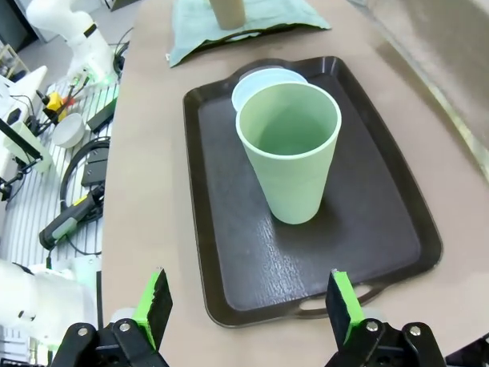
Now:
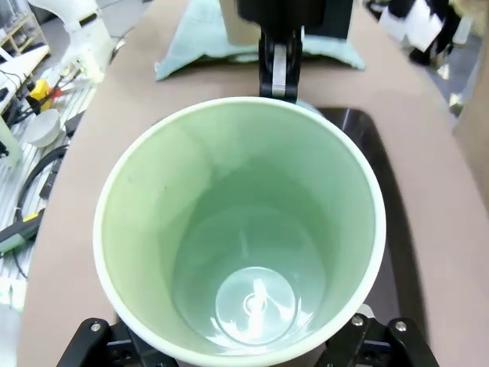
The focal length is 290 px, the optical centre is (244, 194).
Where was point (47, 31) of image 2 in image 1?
[25, 58]
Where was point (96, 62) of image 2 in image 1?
[101, 68]
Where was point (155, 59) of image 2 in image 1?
[164, 51]
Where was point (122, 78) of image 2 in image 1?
[140, 71]
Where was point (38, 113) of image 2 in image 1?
[56, 122]
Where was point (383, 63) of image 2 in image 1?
[345, 22]
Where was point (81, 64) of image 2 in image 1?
[87, 72]
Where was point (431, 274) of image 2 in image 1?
[408, 155]
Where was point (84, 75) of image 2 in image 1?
[92, 81]
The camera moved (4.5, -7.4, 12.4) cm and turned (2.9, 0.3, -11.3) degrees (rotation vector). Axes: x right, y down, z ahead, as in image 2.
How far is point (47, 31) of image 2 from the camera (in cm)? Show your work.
Match in image 1: (25, 58)
Lens distortion: too large to triangulate
Estimated depth ≈ 317.2 cm
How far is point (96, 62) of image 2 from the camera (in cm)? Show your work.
Match in image 1: (101, 68)
Lens distortion: too large to triangulate
Estimated depth ≈ 72.0 cm
